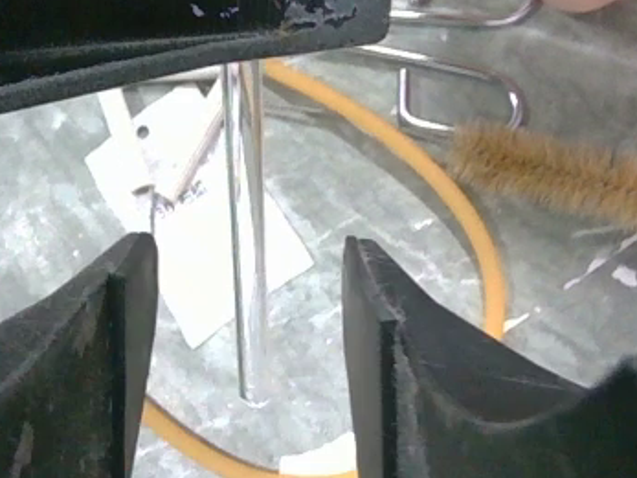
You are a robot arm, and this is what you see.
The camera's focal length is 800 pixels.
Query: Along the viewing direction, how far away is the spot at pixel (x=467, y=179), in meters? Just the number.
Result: 0.304
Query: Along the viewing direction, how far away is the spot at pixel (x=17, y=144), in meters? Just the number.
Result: 0.351
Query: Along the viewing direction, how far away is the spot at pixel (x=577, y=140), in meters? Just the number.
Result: 0.304
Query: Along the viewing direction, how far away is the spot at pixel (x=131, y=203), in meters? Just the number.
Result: 0.335
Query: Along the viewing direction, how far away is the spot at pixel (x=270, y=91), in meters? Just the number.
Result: 0.330
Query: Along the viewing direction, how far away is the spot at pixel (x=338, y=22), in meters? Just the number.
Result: 0.123
